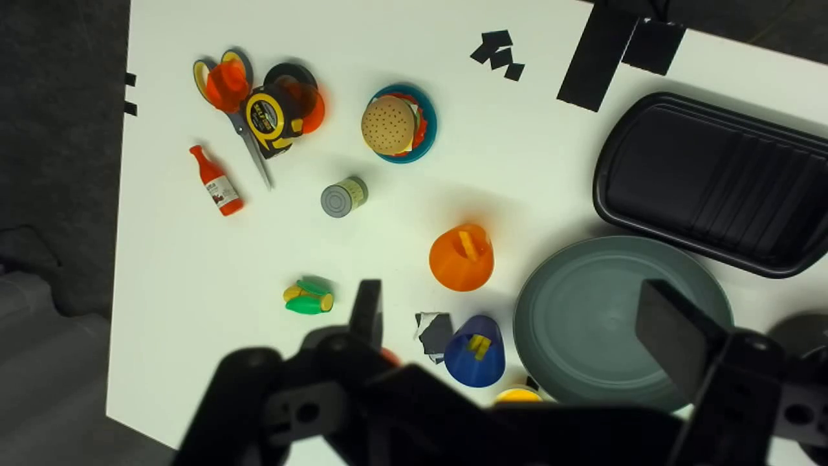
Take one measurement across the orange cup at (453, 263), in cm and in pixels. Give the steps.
Physical size ≈ 8.4 cm
Endpoints: (432, 273), (491, 246)
Apparent size = sqrt((491 - 432)^2 + (273 - 246)^2) = 65 px
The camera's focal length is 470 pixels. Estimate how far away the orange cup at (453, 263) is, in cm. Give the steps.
Distance from the camera = focal length * physical size / apparent size = 470 * 8.4 / 65 = 60.7 cm
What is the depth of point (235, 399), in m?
0.10
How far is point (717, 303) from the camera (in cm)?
55.5
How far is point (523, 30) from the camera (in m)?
0.55
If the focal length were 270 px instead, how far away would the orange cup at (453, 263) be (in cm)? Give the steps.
Distance from the camera = focal length * physical size / apparent size = 270 * 8.4 / 65 = 34.9 cm
